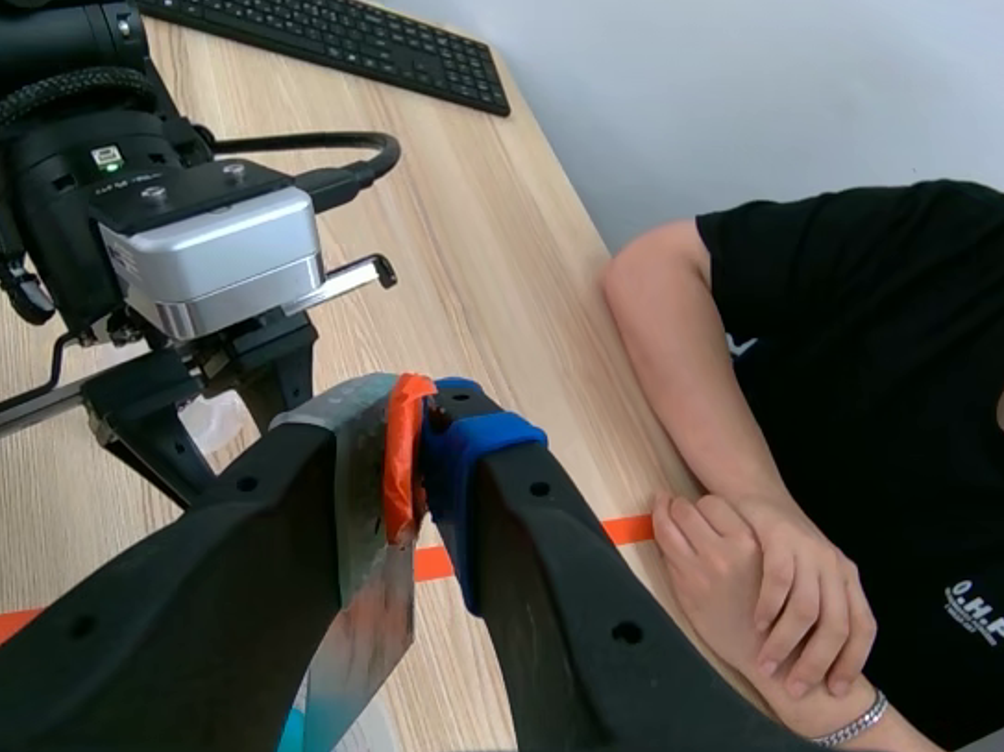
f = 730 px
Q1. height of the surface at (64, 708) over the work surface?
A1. 12.2 in

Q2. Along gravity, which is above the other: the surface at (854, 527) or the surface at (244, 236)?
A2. The surface at (244, 236)

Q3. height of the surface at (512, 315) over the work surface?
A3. 0.0 in

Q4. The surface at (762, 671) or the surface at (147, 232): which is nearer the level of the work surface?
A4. The surface at (762, 671)

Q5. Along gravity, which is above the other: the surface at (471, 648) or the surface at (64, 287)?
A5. The surface at (64, 287)

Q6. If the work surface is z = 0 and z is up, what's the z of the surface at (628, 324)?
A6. 0.9 in

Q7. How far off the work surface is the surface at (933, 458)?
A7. 5.0 in

